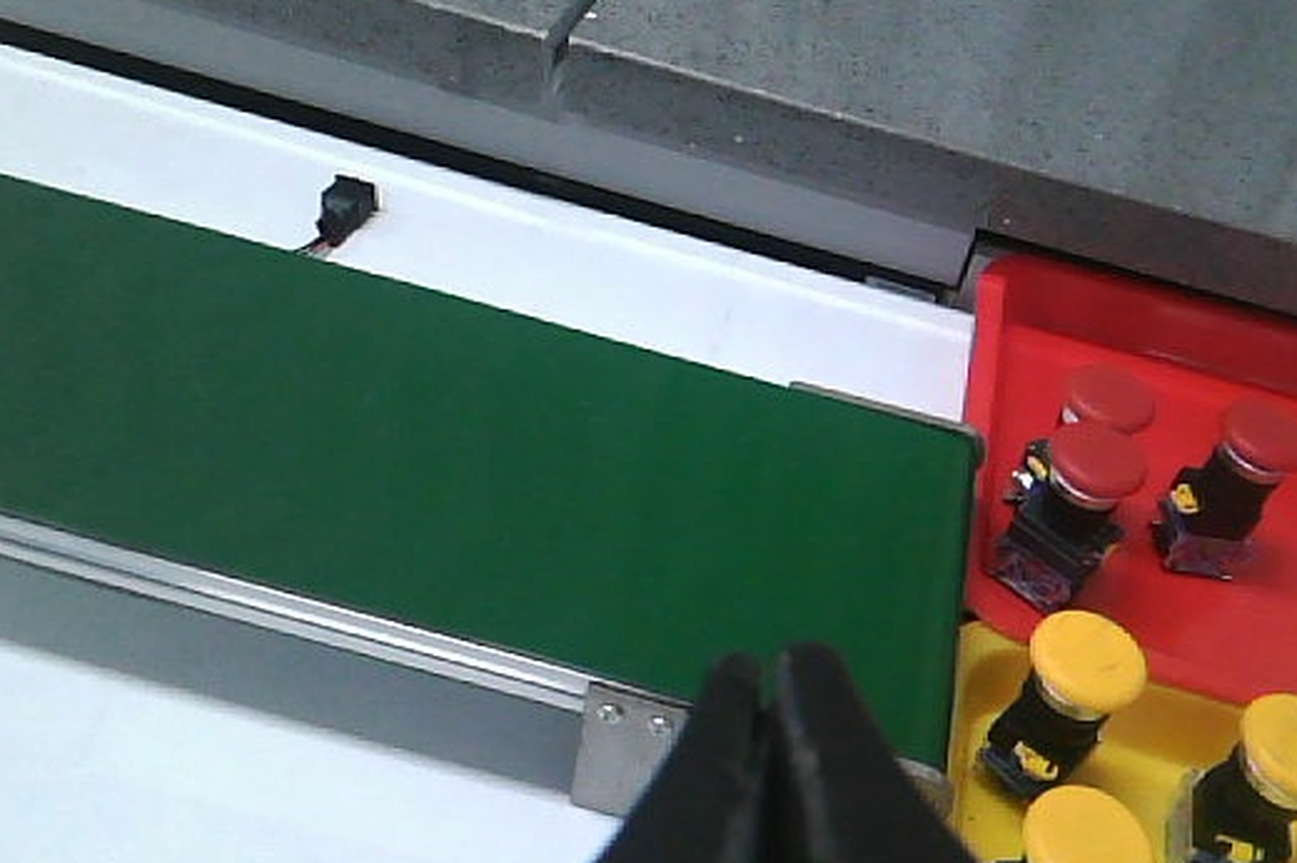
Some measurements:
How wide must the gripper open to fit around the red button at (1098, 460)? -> 3.7 cm wide.
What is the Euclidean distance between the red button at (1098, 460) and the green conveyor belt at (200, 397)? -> I'd say 32.0 cm.
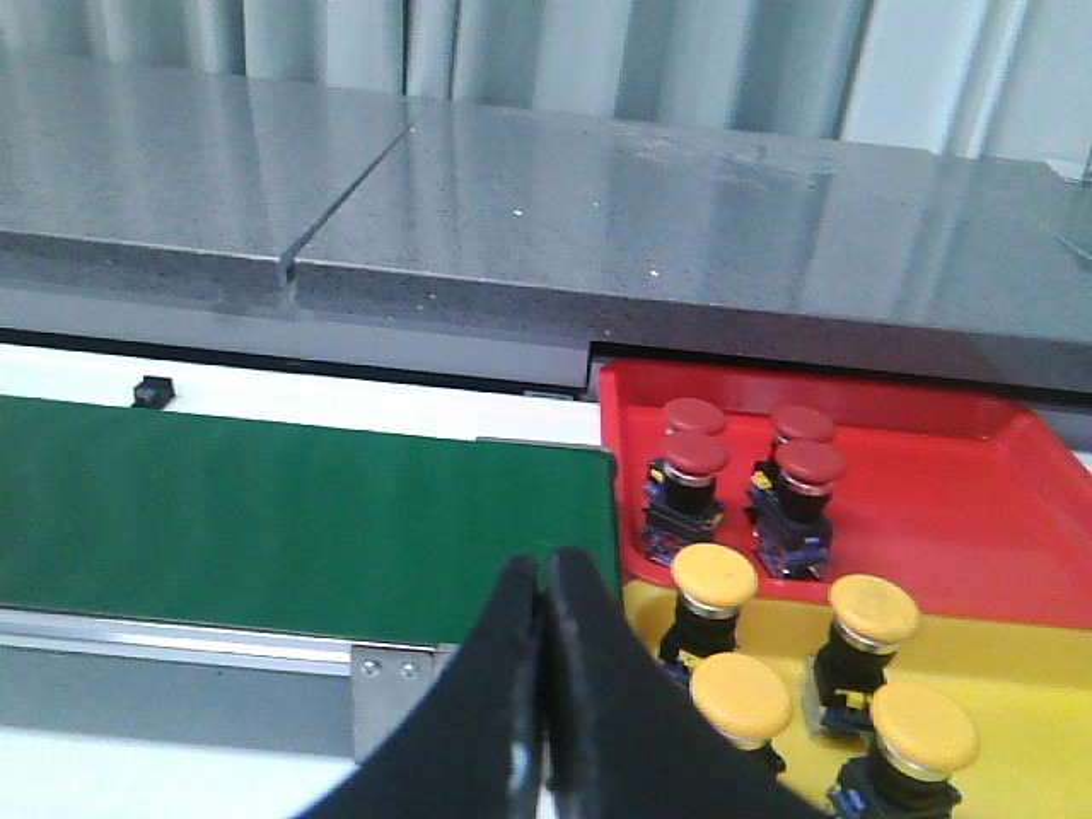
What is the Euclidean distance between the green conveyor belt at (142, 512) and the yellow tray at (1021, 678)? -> I'd say 43.6 cm.
